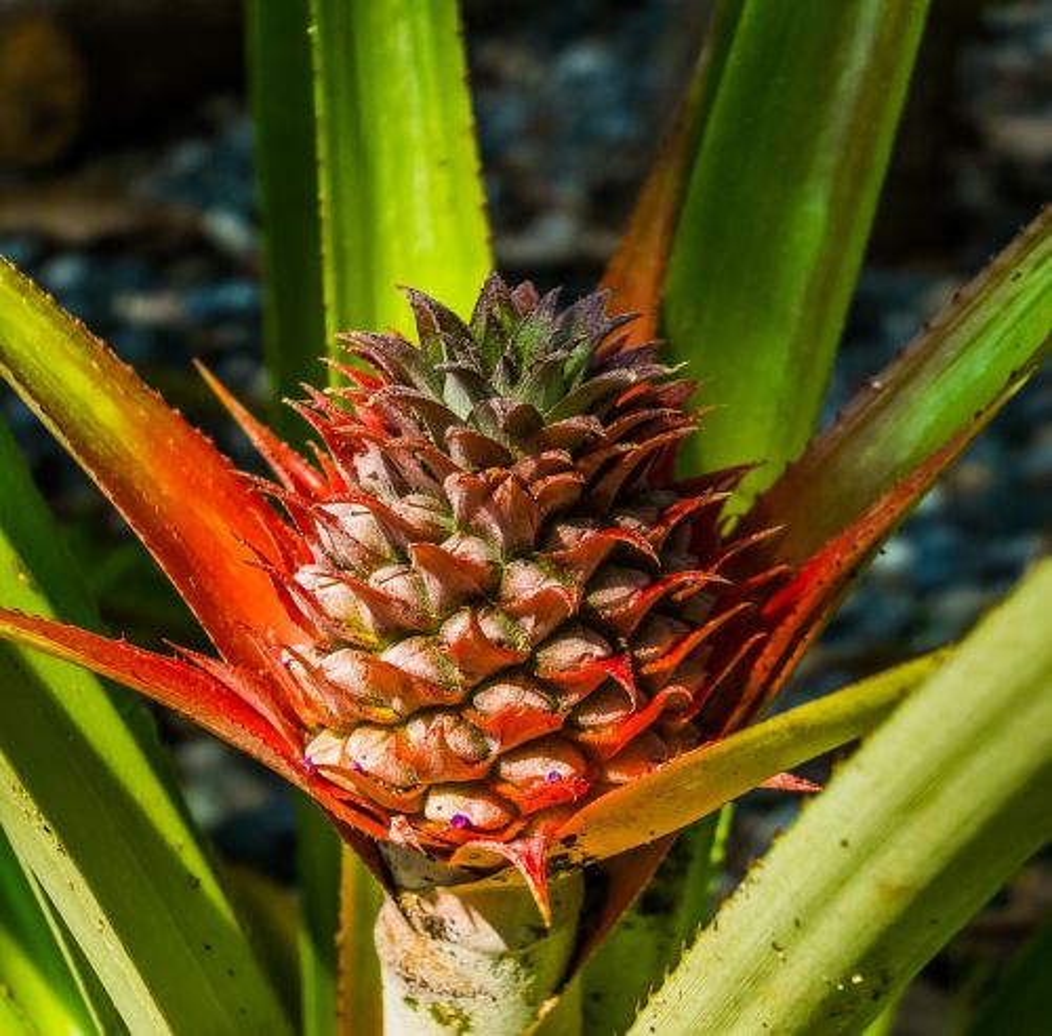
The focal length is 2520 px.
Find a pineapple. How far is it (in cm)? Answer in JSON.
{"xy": [503, 575], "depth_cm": 50.9}
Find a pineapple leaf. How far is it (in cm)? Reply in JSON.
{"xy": [735, 767], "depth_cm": 46.7}
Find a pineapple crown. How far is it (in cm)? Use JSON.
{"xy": [506, 363], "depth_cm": 51.6}
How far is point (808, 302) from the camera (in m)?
0.635
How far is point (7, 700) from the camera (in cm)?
54.6
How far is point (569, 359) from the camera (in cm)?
51.8
